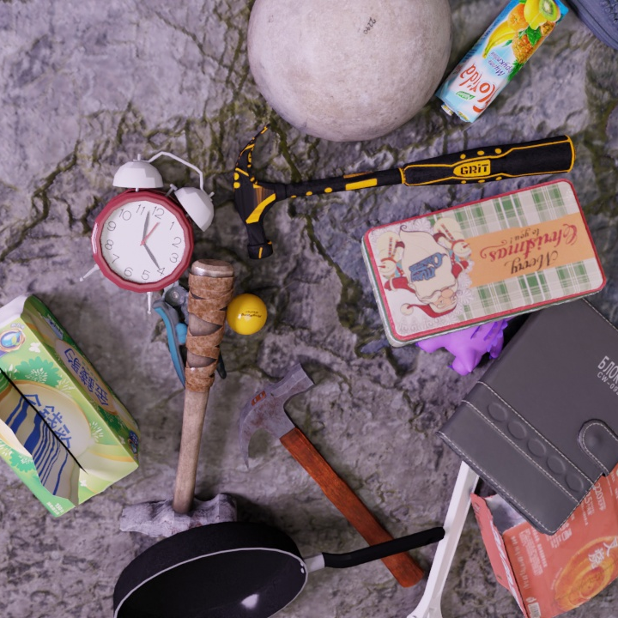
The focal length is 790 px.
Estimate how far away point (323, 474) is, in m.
0.839
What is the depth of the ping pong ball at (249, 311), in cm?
76.3
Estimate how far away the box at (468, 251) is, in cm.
73.9
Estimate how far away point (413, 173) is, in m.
0.717
